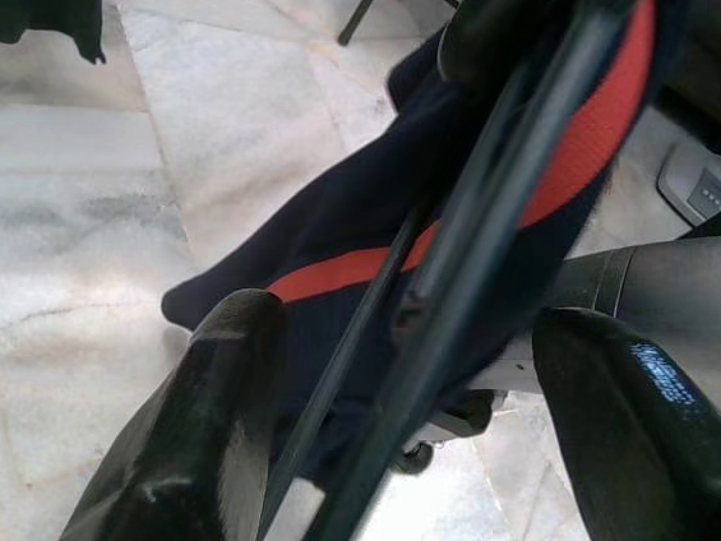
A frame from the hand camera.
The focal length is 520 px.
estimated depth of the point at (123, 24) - 36 inches
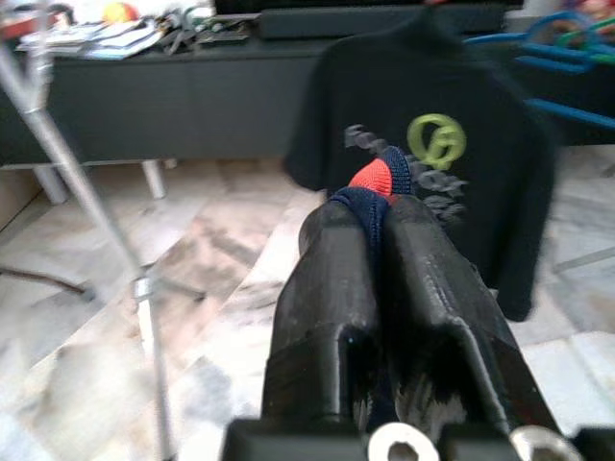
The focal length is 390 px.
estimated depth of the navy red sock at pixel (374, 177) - 4 inches
